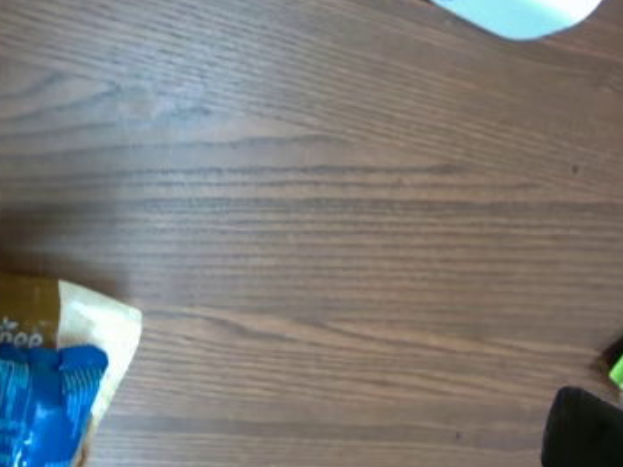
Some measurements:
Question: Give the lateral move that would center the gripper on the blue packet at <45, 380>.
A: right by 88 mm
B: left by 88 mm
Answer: B

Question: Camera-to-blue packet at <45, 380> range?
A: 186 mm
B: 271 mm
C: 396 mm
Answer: B

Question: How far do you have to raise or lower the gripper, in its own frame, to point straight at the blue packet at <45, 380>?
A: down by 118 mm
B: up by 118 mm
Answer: A

